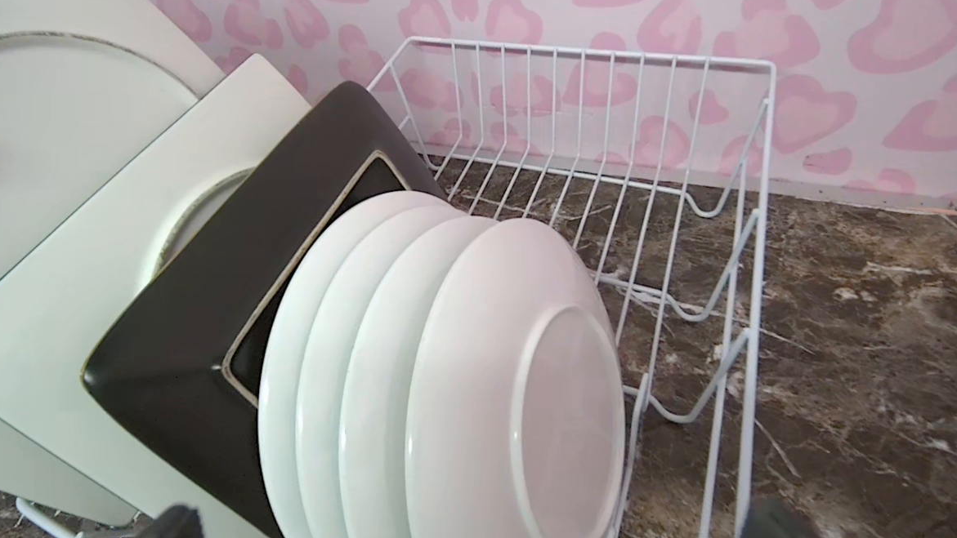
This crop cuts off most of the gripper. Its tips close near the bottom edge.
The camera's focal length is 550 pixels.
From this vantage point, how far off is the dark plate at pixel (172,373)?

8.5 inches.

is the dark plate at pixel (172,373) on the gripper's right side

No.

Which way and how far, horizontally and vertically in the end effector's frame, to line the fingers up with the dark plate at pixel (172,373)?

Left 4.5 inches, down 2.3 inches.

